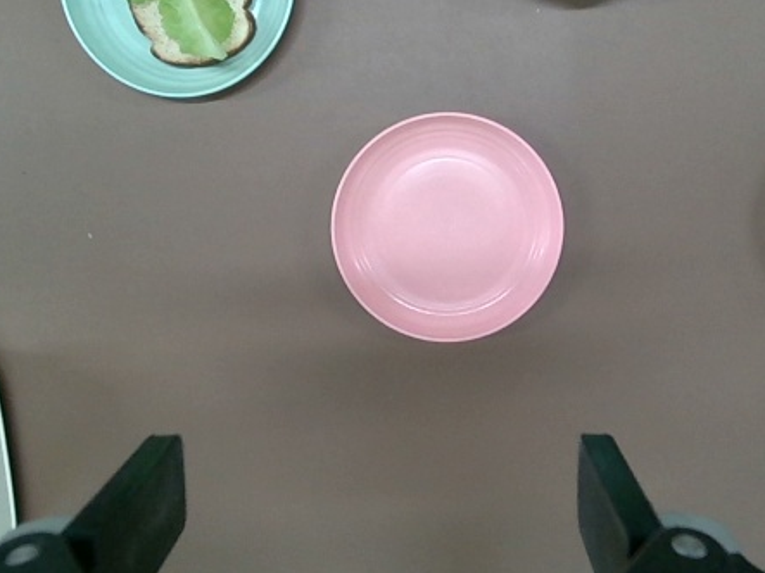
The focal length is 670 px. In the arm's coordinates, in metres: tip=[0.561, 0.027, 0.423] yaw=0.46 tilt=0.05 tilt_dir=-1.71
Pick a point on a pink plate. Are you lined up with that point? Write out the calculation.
Pink plate: pixel (448, 206)
Where the gripper would land: (428, 203)
Gap right in the picture ≈ 0.016 m
Gap up in the picture ≈ -0.004 m
Picture right, in the arm's axes = (cos(yaw), sin(yaw)) = (cos(0.46), sin(0.46)) = (0.896, 0.444)
Picture up, in the arm's axes = (-sin(yaw), cos(yaw)) = (-0.444, 0.896)
Move = gap right × picture right + gap up × picture up = 0.016 × (0.896, 0.444) + (-0.004) × (-0.444, 0.896) = (0.016, 0.004) m
New position = tip + move = (0.561, 0.027) + (0.016, 0.004) = (0.577, 0.031) m
Distance to move = √(0.016² + 0.004²) = 0.016 m
Lined up (within 0.02 m)? 0.016 < 0.02, so yes
